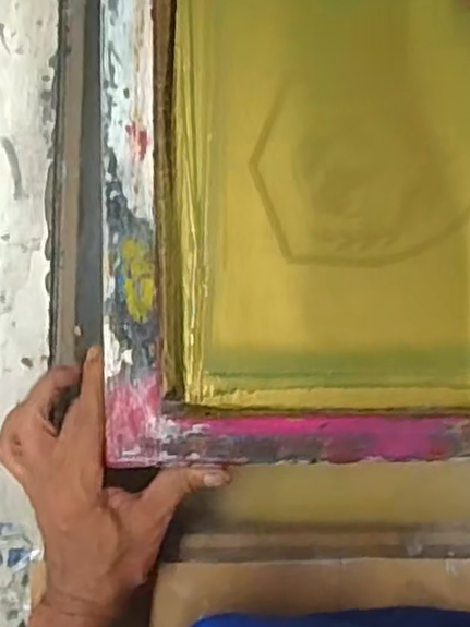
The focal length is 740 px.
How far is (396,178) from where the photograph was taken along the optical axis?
484 mm

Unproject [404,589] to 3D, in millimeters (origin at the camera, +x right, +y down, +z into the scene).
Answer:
(116, 187, 508)

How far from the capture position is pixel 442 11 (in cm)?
49.0

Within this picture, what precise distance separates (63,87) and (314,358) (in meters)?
0.246

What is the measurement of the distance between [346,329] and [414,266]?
0.209ft

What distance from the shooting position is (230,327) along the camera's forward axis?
47.4cm

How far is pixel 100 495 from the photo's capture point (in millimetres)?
433

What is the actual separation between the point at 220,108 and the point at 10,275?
17.7cm

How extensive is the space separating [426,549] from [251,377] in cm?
17.9

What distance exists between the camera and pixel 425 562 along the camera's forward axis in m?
0.512

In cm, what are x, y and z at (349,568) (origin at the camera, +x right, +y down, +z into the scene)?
(7.9, 17.3, 51.0)

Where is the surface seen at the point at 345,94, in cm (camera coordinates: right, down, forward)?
(7.5, -14.9, 48.6)

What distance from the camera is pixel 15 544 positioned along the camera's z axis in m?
0.494

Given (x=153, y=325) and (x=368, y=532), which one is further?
(x=368, y=532)

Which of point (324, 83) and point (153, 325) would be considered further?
point (324, 83)

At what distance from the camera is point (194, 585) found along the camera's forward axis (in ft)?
1.638

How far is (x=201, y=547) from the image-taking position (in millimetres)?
500

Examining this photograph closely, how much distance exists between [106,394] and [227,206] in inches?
5.60

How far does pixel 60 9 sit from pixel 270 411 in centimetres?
30.2

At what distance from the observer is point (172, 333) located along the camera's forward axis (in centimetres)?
47.1

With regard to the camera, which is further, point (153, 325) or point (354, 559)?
point (354, 559)
